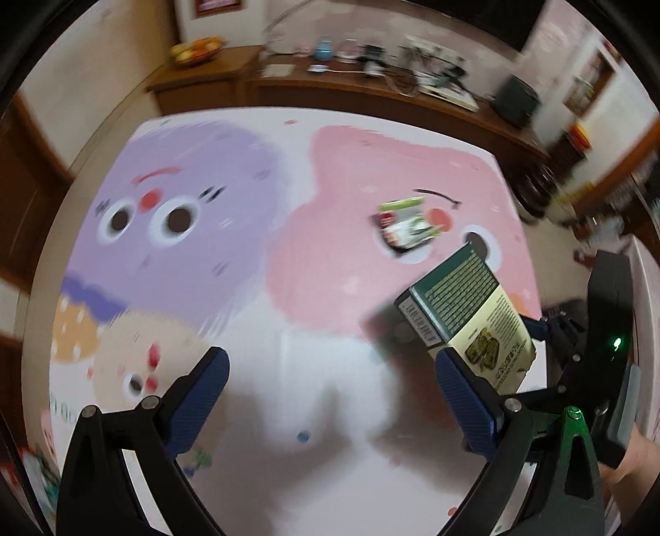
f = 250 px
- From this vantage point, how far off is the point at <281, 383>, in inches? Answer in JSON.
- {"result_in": 8.1}
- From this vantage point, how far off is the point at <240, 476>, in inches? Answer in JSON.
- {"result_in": 6.6}
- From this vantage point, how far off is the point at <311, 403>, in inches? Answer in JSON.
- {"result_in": 7.9}
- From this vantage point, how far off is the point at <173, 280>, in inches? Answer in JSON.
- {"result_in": 8.8}
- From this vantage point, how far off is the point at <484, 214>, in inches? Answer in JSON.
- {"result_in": 11.9}
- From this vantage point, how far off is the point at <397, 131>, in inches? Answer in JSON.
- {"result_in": 13.4}
